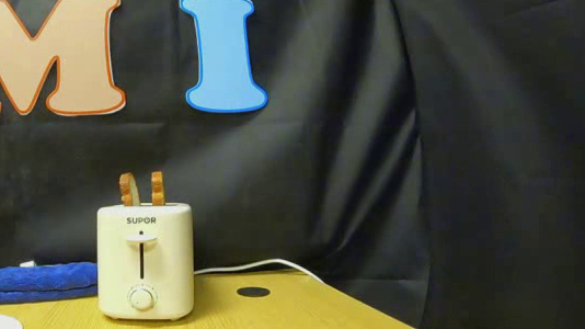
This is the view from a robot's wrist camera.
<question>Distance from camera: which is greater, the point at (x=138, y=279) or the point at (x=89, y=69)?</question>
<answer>The point at (x=89, y=69).</answer>
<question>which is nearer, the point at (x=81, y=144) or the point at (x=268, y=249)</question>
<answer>The point at (x=81, y=144).</answer>
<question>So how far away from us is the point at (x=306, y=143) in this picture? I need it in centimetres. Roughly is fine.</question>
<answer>74 cm.</answer>
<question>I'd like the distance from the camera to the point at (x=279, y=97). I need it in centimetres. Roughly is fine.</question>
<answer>76 cm.</answer>
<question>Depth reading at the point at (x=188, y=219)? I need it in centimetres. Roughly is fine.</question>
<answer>44 cm.</answer>
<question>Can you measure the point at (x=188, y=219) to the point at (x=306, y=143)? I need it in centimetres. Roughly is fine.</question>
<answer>37 cm.</answer>
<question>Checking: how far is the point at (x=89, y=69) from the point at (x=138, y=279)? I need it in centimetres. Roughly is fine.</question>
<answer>51 cm.</answer>
